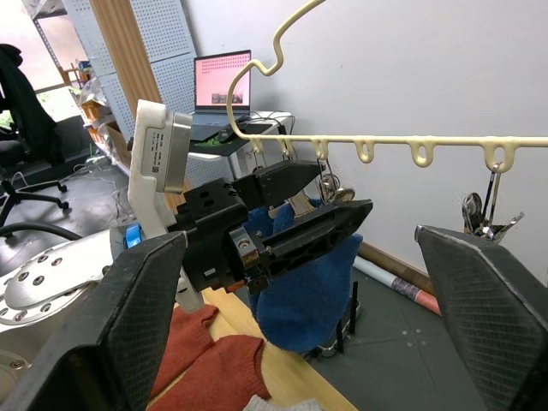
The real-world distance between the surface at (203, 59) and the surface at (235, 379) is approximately 129.5 cm.
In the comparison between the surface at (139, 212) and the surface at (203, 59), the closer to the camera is the surface at (139, 212).
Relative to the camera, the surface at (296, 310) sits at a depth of 29.3 cm.
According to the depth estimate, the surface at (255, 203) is 22.9 cm from the camera.
